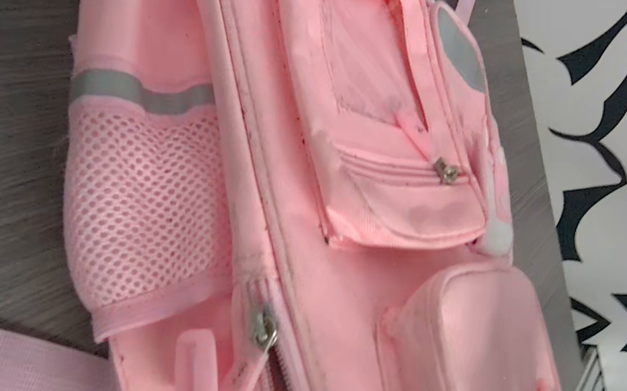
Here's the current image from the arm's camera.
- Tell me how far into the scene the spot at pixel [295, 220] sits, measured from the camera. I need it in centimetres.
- 17 centimetres
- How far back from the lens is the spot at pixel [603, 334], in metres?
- 0.71 metres
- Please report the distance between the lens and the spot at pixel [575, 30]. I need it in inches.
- 26 inches
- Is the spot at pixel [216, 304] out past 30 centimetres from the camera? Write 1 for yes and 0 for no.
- 0
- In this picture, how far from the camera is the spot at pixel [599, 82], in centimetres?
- 64 centimetres
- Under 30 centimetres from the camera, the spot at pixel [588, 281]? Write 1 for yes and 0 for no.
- 0
